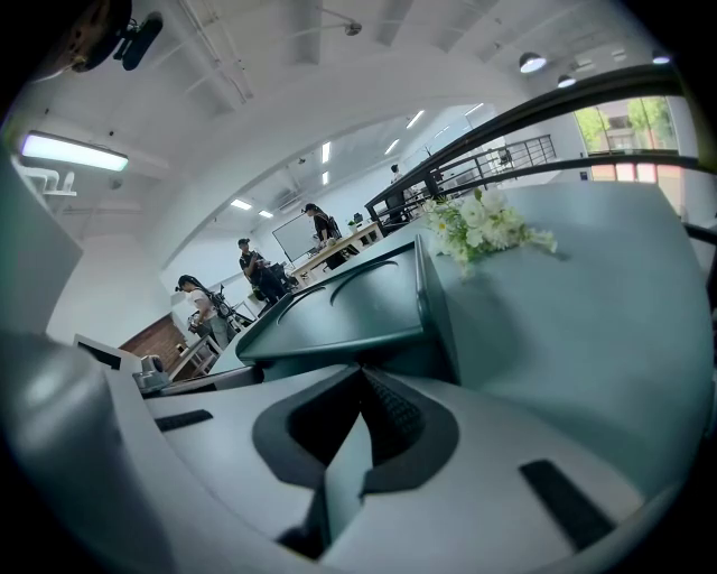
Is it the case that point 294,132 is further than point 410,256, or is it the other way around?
point 294,132

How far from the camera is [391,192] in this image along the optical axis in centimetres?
162.7

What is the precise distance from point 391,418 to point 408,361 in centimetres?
3.2

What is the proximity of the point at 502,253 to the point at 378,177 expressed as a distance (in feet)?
19.664

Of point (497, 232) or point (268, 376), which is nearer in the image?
point (268, 376)

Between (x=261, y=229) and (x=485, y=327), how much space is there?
606.9 centimetres

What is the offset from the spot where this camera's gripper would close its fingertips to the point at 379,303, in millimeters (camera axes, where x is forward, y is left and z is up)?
(14, -21, 40)

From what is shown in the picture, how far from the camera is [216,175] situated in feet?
5.597

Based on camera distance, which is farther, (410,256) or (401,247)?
(401,247)

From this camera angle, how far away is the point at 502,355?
9.8 centimetres

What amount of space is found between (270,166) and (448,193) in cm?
222.6

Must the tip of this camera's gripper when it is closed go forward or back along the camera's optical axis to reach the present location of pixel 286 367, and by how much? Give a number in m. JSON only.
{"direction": "forward", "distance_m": 0.031}

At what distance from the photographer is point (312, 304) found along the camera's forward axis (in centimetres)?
20.2

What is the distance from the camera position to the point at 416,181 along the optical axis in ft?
3.861

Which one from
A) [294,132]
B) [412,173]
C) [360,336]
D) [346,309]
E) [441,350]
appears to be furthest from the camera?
[294,132]

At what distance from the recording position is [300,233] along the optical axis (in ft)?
12.812

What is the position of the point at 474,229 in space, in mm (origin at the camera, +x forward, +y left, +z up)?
(206, -161, 78)

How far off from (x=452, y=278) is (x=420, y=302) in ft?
0.546

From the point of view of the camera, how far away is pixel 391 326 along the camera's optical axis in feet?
0.299

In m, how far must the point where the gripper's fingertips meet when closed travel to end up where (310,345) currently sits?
0.035

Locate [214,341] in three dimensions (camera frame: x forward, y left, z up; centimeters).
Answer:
(215.5, 231.5, -90.3)

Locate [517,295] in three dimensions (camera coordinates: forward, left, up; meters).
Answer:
(0.130, -0.153, -0.010)

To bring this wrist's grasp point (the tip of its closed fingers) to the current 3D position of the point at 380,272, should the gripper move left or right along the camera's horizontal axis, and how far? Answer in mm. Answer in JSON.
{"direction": "right", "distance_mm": 28}

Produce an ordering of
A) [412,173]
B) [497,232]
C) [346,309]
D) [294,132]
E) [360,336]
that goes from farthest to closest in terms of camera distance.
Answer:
1. [294,132]
2. [412,173]
3. [497,232]
4. [346,309]
5. [360,336]

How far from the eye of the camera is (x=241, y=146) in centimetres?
166.2

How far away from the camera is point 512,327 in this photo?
0.360 ft

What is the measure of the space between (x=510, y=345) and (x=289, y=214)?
584.2 centimetres
